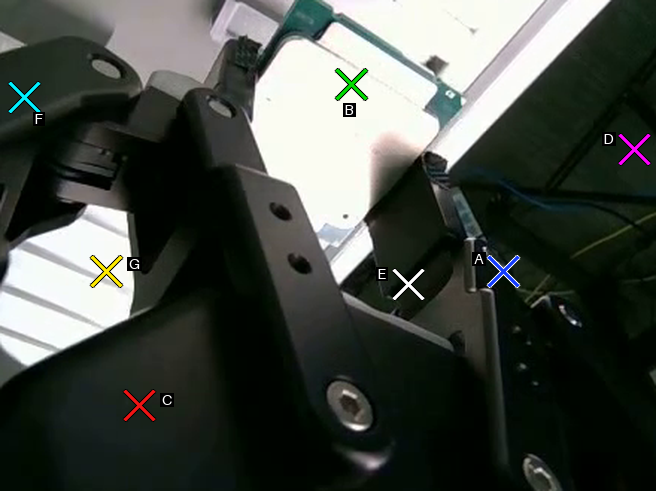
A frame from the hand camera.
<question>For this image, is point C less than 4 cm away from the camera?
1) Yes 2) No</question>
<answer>2</answer>
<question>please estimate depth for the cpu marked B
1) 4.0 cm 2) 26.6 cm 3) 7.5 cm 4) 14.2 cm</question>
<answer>4</answer>
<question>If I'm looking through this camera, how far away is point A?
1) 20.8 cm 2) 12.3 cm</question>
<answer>2</answer>
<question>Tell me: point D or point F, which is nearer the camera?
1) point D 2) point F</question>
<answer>2</answer>
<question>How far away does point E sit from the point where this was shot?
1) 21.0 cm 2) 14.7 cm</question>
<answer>2</answer>
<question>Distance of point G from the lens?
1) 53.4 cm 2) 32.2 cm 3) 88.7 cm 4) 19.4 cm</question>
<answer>2</answer>
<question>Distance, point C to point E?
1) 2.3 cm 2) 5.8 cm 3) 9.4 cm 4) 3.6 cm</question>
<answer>3</answer>
